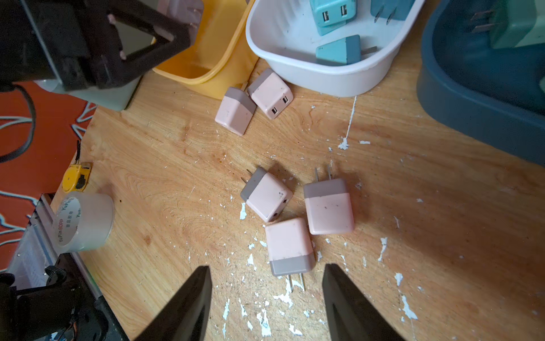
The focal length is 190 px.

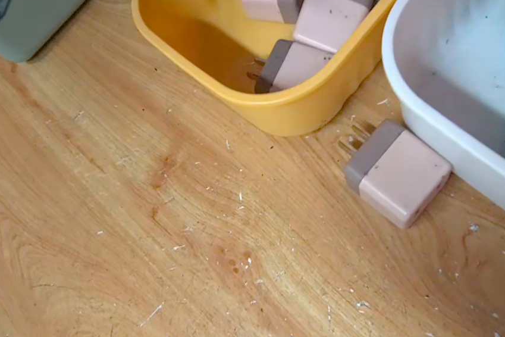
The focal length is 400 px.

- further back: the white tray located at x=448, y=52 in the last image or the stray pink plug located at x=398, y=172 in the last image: white tray
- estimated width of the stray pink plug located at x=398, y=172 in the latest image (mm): 43
